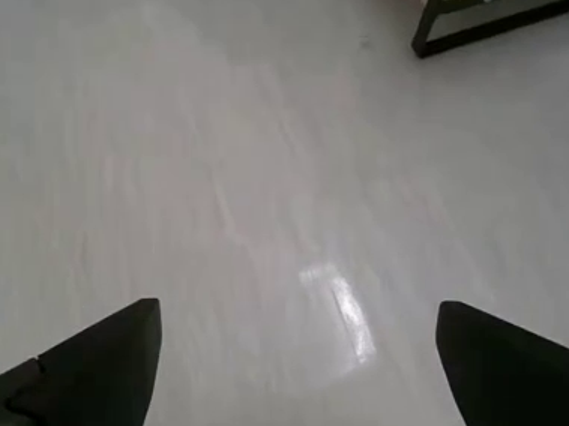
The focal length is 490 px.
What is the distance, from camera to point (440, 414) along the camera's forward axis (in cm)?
23.9

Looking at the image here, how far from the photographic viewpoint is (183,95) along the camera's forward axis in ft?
1.044

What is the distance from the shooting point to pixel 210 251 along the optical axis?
0.899 feet

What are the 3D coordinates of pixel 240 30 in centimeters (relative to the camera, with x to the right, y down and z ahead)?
(-3.1, -12.6, 34.1)

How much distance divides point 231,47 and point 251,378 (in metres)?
0.219

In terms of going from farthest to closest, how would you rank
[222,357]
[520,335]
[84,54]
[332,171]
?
[84,54] → [332,171] → [222,357] → [520,335]

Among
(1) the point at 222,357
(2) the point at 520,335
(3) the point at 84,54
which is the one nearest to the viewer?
(2) the point at 520,335

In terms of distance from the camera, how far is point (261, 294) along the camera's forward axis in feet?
0.867

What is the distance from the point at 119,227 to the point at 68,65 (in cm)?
12.9

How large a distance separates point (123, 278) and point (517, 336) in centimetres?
22.4

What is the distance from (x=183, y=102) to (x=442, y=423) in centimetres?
24.0

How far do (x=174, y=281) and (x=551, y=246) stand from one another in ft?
0.697

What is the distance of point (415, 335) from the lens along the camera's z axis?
0.842 ft

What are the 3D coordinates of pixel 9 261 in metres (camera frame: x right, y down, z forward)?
(-0.158, 0.028, 0.268)

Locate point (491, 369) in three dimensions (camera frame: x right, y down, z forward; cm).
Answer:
(3.6, 2.8, 8.6)

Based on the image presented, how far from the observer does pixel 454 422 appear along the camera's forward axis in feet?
0.781

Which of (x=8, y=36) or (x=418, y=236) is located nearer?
(x=418, y=236)

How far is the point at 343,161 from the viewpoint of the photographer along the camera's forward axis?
30.1 centimetres

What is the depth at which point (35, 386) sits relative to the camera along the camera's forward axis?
0.203 feet

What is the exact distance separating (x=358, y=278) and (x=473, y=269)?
6.4 centimetres

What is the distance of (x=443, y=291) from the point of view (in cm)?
26.7

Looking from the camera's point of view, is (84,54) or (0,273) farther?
(84,54)

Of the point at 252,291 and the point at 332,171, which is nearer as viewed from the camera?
the point at 252,291
